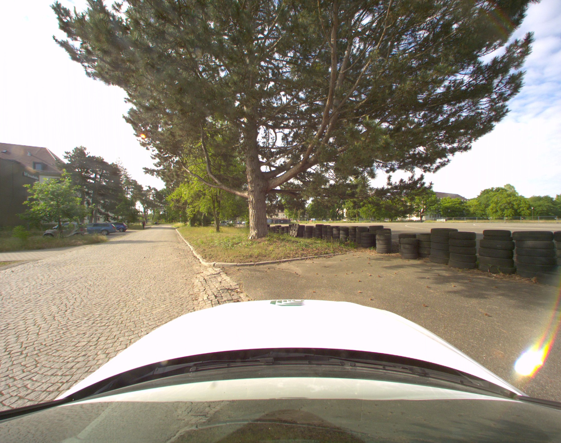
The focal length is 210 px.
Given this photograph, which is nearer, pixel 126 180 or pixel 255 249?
pixel 255 249

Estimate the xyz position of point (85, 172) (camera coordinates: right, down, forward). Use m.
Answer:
(-41.49, -9.81, 43.68)

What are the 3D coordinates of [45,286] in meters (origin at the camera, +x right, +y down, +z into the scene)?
(-5.72, 1.56, 5.02)

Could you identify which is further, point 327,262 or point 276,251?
point 276,251

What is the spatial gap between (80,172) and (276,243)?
57424 mm

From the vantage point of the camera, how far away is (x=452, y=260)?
651cm

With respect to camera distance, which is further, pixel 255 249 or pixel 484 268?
pixel 255 249

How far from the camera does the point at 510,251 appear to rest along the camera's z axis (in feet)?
18.6

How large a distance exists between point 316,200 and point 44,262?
36.0 ft

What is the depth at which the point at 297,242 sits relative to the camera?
1115cm

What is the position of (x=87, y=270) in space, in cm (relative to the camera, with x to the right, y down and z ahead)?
(-630, 159, 673)

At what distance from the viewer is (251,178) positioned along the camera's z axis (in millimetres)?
11054

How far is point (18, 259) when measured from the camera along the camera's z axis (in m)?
9.06

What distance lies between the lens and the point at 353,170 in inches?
197

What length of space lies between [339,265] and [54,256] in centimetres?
1326

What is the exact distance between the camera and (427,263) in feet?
23.1

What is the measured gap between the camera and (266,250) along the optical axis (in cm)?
868

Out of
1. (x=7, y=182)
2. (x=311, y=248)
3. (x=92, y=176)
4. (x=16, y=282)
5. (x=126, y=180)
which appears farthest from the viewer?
(x=126, y=180)

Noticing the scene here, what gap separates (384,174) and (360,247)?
421cm

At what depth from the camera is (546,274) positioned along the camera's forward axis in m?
4.62

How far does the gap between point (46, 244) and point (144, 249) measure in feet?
22.7

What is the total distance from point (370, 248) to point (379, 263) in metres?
3.52

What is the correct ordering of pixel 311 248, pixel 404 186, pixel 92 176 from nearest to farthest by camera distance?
pixel 311 248, pixel 404 186, pixel 92 176
